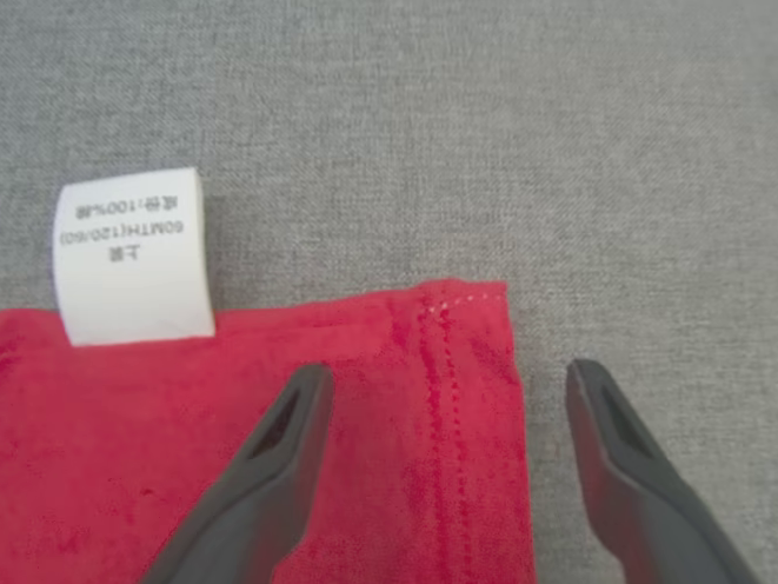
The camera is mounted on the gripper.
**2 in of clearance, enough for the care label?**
yes

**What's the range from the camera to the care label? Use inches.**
about 4 in

